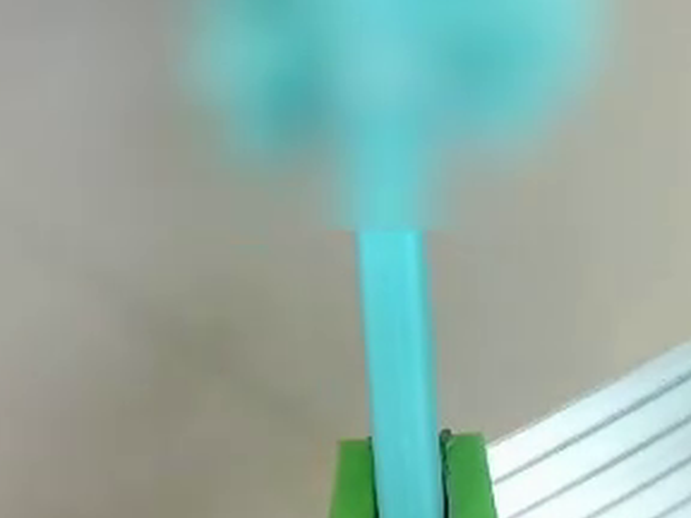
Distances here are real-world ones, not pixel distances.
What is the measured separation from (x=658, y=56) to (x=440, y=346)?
0.153 meters

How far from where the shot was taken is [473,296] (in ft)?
1.153

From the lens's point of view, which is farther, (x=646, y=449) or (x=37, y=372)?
(x=646, y=449)

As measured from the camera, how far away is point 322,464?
354 mm

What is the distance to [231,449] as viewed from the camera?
0.345 m

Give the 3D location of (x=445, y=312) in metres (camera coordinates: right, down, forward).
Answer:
(0.040, 0.022, 0.350)

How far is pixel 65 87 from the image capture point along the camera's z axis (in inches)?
11.94

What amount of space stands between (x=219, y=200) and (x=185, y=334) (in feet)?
0.176

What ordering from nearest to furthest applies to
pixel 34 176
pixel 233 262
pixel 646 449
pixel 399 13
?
1. pixel 399 13
2. pixel 34 176
3. pixel 233 262
4. pixel 646 449

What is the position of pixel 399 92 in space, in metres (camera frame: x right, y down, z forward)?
(0.007, -0.023, 0.116)

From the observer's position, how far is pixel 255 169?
1.061 feet

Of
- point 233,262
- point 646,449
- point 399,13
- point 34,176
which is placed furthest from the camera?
point 646,449

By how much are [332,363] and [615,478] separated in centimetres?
30.0

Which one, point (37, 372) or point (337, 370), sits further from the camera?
point (337, 370)

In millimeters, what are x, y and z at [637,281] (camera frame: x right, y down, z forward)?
(127, 10, 366)

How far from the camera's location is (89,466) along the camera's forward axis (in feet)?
1.099

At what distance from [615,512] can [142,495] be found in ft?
1.161

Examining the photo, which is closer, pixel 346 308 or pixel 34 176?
pixel 34 176

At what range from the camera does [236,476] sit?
0.348 metres

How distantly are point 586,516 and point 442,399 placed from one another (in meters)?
0.260

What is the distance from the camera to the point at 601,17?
336 millimetres

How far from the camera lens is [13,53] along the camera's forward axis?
297 millimetres

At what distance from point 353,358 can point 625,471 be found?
297mm
